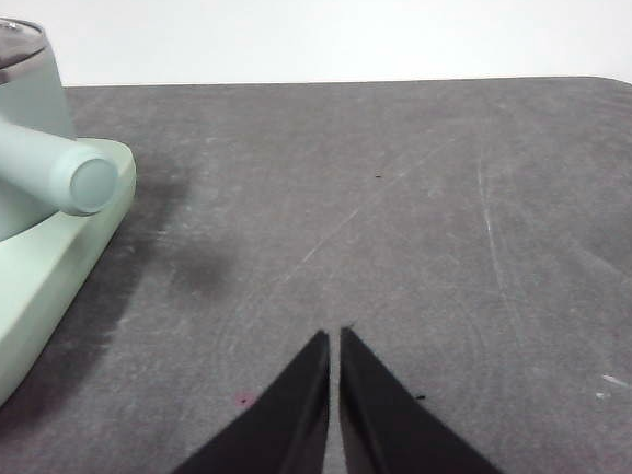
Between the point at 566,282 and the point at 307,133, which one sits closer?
the point at 566,282

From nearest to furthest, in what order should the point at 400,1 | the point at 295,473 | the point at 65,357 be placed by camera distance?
the point at 295,473 → the point at 65,357 → the point at 400,1

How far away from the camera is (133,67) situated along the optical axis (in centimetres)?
67.8

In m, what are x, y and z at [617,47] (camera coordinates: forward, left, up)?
(0.652, -0.406, 0.256)

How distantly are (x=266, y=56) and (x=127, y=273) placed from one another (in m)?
0.427

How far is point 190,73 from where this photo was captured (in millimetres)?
681

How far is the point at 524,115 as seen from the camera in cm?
57.6

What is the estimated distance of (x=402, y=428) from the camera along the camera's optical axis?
0.256 ft

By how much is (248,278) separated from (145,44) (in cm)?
46.9

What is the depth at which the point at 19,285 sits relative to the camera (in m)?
0.246

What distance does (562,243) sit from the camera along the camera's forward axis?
1.180 feet

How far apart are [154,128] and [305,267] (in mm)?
309

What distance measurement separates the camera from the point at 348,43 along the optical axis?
2.151ft

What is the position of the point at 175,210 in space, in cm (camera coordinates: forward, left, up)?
(40.8, 11.5, 2.2)

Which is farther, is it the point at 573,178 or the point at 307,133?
the point at 307,133

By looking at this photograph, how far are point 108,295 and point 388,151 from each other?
0.979ft

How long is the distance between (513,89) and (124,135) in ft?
1.623

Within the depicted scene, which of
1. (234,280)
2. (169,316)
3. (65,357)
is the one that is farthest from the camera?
(234,280)

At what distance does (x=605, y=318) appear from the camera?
0.295 m

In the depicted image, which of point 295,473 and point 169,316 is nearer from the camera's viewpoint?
point 295,473

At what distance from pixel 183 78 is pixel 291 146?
0.863 ft

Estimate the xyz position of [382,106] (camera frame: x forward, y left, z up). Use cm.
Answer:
(61.0, -8.3, 16.2)

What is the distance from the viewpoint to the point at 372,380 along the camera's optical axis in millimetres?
94
